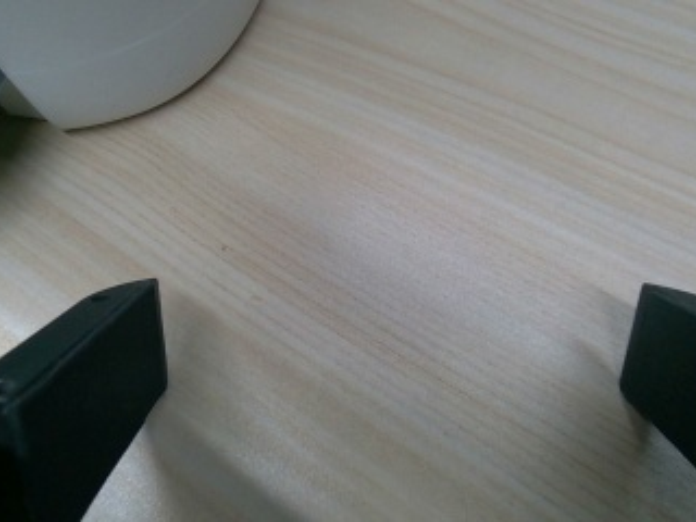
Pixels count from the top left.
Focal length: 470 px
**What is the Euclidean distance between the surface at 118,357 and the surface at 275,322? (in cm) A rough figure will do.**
I'd say 4 centimeters.

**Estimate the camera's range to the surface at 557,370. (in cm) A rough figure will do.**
The depth is 10 centimeters.

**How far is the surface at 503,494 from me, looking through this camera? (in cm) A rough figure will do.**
About 9 centimeters.

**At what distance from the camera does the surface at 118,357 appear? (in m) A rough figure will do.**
Its depth is about 0.07 meters.

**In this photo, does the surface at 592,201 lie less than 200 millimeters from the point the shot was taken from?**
yes

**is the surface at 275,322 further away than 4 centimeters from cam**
yes

